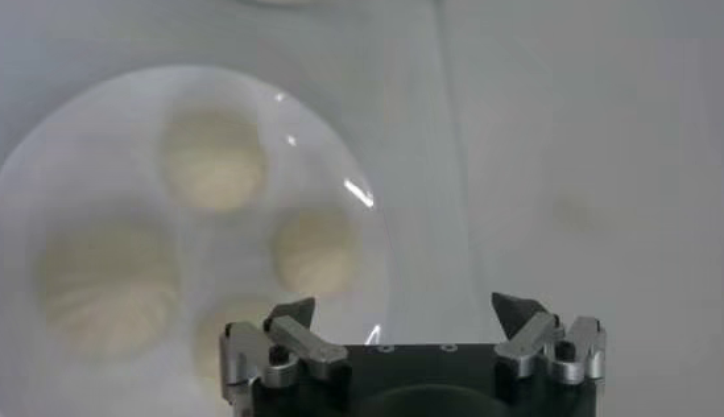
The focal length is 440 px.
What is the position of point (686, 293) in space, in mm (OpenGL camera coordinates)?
(337, -88, -429)

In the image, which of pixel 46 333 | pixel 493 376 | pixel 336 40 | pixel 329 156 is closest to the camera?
pixel 493 376

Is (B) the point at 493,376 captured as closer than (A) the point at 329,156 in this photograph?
Yes

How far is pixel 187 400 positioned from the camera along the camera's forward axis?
317mm

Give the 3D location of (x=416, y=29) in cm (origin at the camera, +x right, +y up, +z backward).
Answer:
(7.4, 24.2, -58.3)

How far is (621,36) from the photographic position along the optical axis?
0.475m

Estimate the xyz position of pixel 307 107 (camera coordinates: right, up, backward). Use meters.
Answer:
(-0.054, 0.102, -0.441)

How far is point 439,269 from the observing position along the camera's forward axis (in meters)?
0.539

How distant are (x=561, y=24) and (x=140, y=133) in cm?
48.3

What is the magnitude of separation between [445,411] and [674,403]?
45.8 cm

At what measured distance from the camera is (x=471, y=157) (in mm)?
602

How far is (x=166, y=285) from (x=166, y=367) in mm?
57

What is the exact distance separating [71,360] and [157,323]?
0.052 meters

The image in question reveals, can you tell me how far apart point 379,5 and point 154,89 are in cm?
32.4

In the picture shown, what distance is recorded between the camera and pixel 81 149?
0.292 metres

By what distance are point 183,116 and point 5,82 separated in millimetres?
105

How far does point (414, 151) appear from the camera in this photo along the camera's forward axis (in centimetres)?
54.0

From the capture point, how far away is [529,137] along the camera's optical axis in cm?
54.6

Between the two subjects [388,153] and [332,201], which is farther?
[388,153]

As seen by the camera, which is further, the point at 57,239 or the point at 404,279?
the point at 404,279

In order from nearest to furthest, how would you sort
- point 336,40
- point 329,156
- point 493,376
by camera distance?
point 493,376 < point 329,156 < point 336,40

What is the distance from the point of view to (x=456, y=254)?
0.567 m

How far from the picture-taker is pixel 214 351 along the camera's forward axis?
336 millimetres
